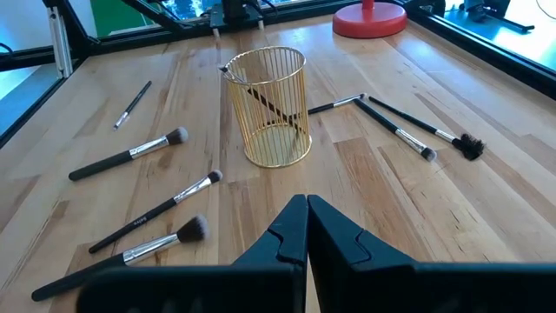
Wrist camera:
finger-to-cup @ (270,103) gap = 0.172 m.
